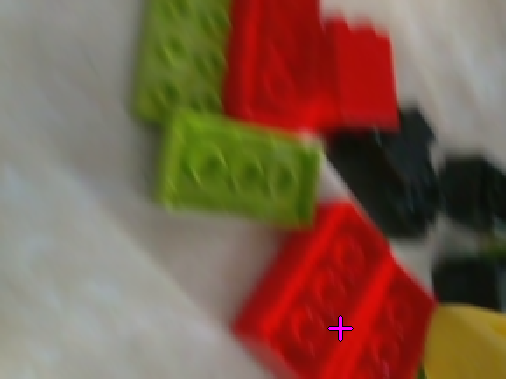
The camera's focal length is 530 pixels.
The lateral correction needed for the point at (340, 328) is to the right.
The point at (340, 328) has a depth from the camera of 18.8 cm.
